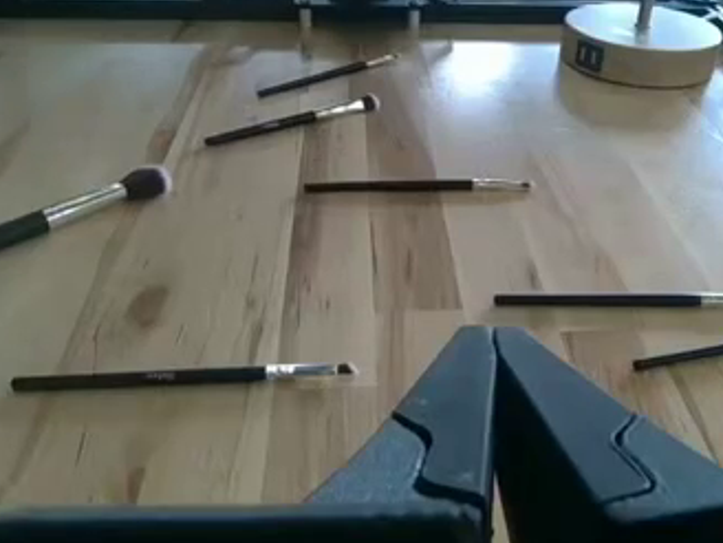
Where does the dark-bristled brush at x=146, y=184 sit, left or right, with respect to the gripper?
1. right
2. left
2
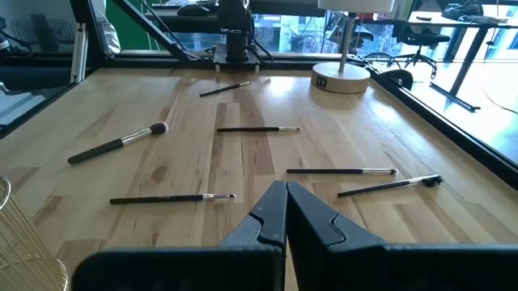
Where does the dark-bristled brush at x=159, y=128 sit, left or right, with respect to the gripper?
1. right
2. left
2
